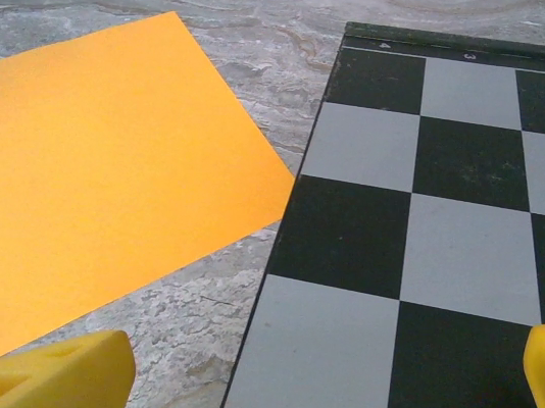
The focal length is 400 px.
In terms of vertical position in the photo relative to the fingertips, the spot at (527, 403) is further down.
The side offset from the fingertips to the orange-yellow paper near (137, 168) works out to 94 millimeters to the left.
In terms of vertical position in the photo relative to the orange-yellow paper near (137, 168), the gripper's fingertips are further down.
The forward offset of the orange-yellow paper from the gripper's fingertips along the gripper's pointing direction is 114 millimeters.
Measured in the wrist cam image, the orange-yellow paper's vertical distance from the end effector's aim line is 1 millimeter up.
